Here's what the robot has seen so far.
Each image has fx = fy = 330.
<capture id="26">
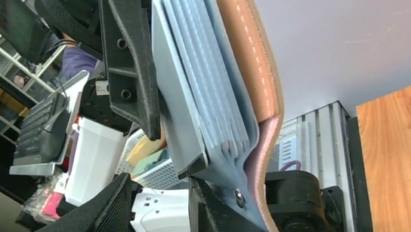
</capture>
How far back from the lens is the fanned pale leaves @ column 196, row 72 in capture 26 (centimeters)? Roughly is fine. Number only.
11
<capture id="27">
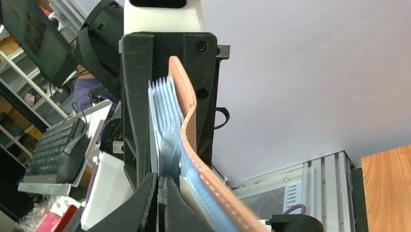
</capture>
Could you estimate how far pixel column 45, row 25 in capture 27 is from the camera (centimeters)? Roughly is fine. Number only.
53
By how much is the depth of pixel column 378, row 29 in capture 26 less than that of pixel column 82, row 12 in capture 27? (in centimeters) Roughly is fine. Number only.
9
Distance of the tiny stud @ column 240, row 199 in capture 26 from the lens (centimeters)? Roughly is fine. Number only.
12
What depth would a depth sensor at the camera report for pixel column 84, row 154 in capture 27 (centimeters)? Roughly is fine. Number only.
56
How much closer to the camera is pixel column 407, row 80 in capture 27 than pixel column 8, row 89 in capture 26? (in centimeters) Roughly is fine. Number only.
325
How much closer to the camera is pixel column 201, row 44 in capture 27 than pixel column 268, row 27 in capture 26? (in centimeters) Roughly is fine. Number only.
39
